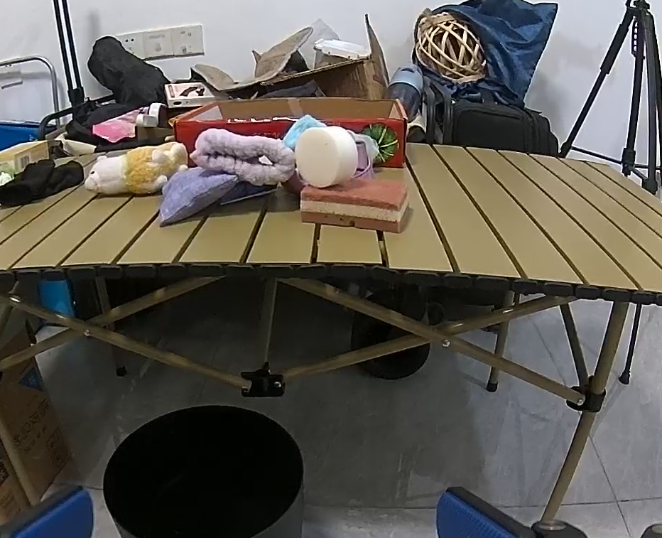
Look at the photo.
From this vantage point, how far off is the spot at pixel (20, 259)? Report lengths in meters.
Roughly 0.476 meters from the viewpoint.
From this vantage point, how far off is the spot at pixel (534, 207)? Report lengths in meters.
Roughly 0.610 meters from the viewpoint.
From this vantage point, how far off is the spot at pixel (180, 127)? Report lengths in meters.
Roughly 0.734 meters from the viewpoint.
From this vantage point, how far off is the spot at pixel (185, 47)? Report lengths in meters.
Roughly 1.398 meters from the viewpoint.
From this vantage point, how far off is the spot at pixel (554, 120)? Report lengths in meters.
Roughly 1.462 meters from the viewpoint.
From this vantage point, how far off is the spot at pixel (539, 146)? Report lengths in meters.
Roughly 1.096 meters from the viewpoint.
